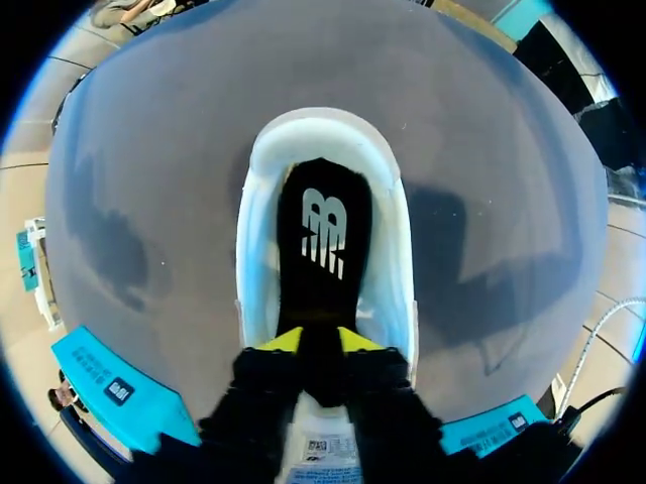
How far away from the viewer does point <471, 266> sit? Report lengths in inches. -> around 7.1 in
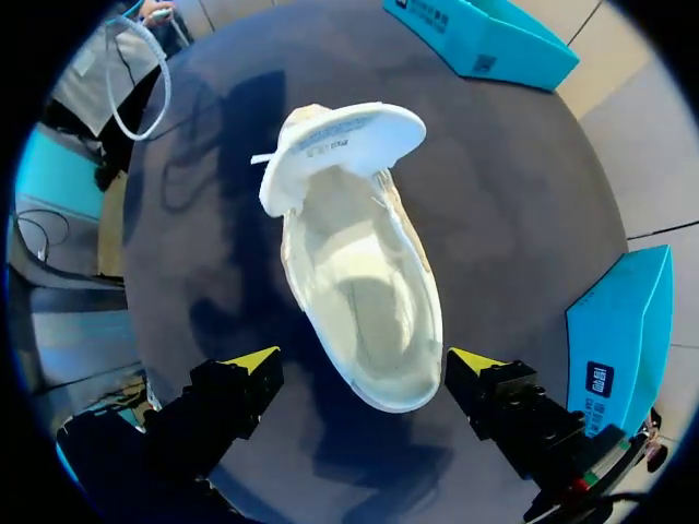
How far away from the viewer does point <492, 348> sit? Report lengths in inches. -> around 9.1 in
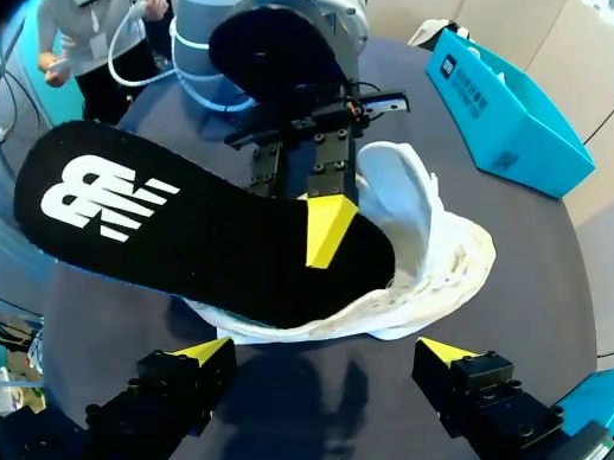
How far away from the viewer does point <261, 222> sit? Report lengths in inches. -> around 4.3 in
